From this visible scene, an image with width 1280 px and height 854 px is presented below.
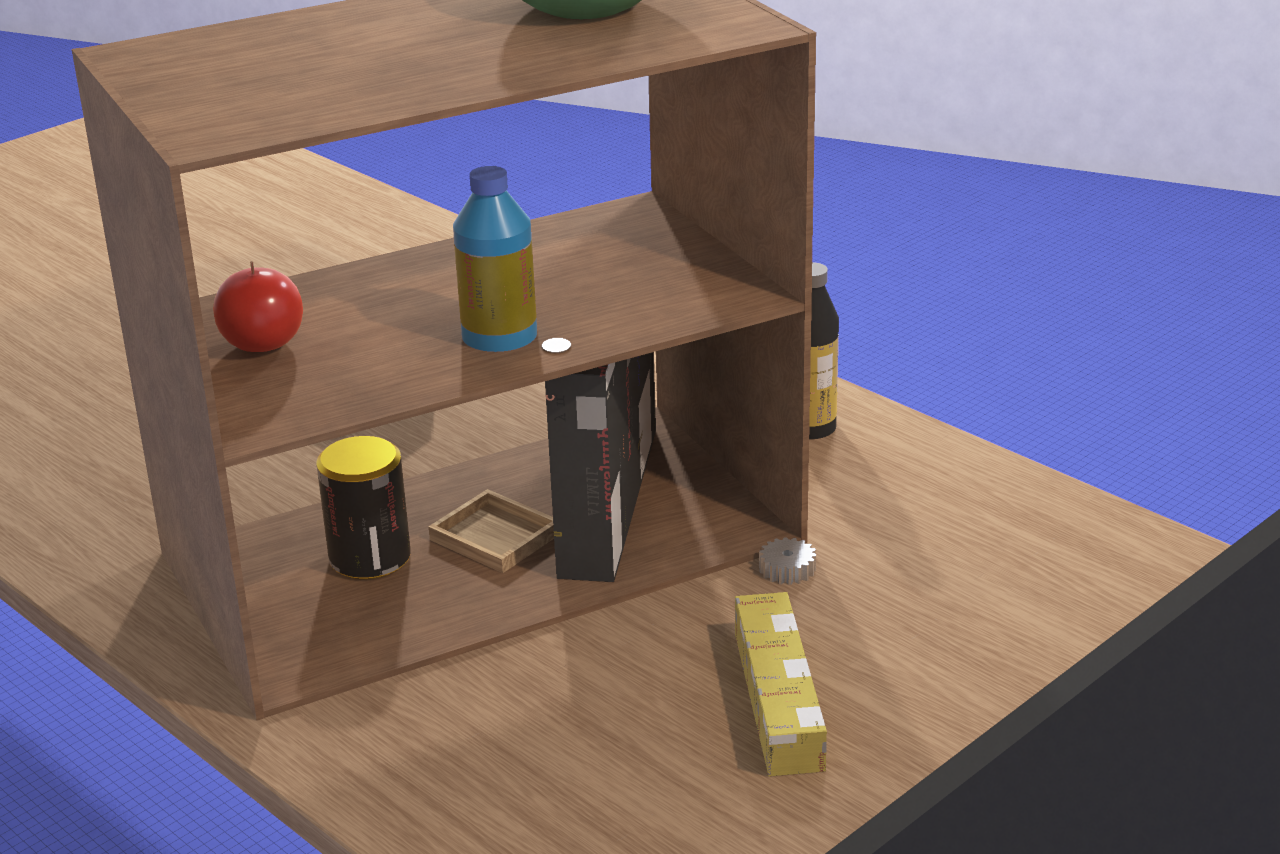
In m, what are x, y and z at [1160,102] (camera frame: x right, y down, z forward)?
(1.197, -0.746, 4.570)

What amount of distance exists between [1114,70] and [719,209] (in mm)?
3033

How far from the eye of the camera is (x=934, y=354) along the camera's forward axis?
3.953m

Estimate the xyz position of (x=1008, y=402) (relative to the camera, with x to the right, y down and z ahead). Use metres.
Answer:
(0.701, -0.047, 3.779)

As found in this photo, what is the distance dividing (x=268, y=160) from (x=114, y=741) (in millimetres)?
936

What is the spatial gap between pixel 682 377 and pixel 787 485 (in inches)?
7.88

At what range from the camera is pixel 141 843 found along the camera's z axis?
9.116 feet

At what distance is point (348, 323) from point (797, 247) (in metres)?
0.386

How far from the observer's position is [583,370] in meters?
1.615

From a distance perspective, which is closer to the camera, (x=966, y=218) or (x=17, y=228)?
(x=17, y=228)

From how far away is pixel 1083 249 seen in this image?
4350 mm

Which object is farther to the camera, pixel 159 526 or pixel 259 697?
pixel 159 526

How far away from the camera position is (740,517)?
1.846m

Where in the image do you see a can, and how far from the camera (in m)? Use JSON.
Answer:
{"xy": [364, 507], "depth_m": 1.733}

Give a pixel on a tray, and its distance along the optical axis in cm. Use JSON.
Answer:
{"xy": [493, 530], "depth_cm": 183.3}

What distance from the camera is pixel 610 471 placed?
1.707m

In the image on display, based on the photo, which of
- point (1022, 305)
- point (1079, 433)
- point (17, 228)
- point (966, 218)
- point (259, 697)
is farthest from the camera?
point (966, 218)

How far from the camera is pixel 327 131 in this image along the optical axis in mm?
1422

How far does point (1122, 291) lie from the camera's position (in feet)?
13.678
